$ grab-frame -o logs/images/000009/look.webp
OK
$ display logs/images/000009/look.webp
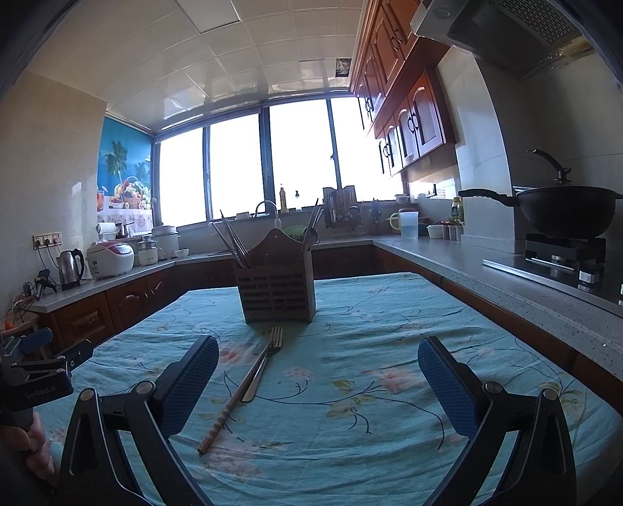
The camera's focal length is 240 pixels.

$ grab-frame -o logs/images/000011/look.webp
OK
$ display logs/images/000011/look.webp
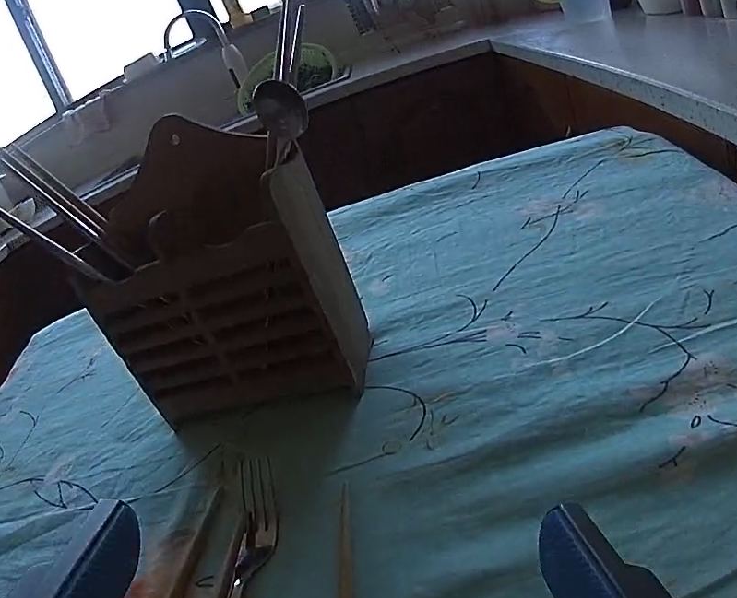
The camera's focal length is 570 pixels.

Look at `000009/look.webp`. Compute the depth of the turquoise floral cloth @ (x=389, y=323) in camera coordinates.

0.41 meters

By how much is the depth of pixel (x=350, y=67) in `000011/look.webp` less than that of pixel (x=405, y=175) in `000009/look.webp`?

0.56 meters

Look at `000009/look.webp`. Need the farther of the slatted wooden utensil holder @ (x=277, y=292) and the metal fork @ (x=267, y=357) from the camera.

The slatted wooden utensil holder

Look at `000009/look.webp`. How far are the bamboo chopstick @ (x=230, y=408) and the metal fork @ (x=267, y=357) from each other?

0.12 meters

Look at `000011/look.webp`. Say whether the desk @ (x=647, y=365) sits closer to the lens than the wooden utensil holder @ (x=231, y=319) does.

Yep

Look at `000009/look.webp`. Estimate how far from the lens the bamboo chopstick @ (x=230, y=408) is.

0.22 meters

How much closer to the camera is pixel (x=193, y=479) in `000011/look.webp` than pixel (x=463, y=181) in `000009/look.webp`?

0.56 meters

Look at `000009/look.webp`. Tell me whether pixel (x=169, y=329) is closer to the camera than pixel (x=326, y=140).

Yep

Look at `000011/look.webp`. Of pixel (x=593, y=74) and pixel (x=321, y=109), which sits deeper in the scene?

Pixel (x=321, y=109)

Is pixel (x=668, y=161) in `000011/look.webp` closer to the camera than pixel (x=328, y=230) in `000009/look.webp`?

Yep

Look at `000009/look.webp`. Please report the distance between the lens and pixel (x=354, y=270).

1.57 meters

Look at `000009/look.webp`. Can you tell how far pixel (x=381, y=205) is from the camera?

1.98 meters

